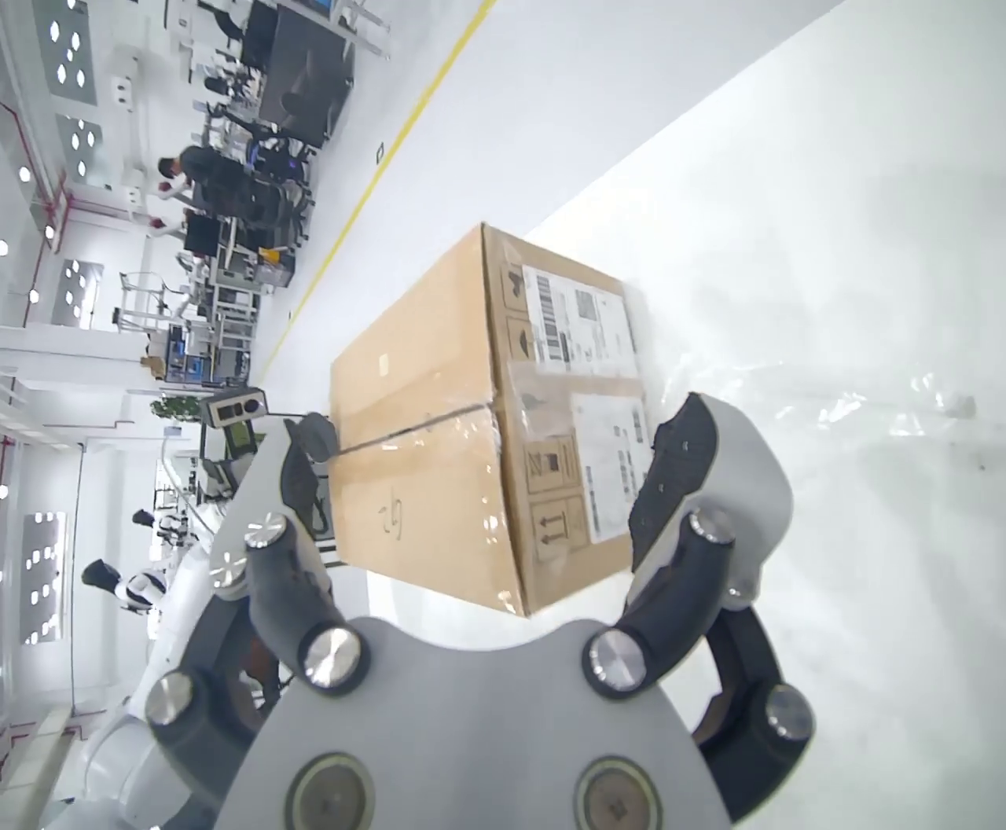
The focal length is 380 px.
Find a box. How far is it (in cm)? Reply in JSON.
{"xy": [487, 474], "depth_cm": 22.0}
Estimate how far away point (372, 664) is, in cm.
5.7
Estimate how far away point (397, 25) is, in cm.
252.1
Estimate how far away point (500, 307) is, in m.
0.228
